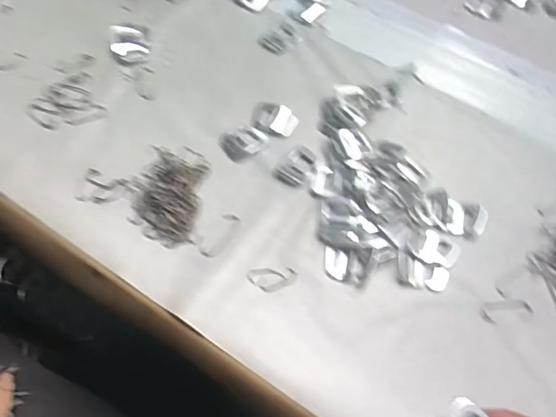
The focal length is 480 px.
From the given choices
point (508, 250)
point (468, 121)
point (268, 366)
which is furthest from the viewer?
point (468, 121)

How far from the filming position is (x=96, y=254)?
0.441 m

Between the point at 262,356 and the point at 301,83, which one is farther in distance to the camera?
the point at 301,83

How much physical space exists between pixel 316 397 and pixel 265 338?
0.064 meters

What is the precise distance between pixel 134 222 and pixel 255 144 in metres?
0.147

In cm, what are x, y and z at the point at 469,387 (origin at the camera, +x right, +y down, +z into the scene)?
(15.7, 14.6, 39.2)

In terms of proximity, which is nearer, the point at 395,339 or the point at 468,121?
the point at 395,339

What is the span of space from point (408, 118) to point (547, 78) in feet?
0.611

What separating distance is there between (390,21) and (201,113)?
27.6 cm

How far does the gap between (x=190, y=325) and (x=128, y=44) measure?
1.138 ft

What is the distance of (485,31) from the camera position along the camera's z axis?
0.593m

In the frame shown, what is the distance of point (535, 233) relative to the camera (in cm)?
45.8

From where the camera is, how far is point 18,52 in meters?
0.563

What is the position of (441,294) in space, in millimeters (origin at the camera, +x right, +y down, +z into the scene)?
(147, 78, 432)

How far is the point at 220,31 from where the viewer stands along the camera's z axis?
0.584 meters

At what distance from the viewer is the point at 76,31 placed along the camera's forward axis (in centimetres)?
57.3

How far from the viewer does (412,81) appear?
0.549 metres

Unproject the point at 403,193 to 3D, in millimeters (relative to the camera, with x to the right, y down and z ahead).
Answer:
(123, -14, 470)

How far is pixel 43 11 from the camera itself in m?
0.593

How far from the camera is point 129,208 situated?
0.466 metres

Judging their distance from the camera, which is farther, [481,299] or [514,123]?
[514,123]

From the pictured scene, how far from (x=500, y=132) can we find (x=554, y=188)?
0.266 feet

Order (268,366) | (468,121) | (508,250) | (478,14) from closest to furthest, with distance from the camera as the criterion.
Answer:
(268,366), (508,250), (468,121), (478,14)
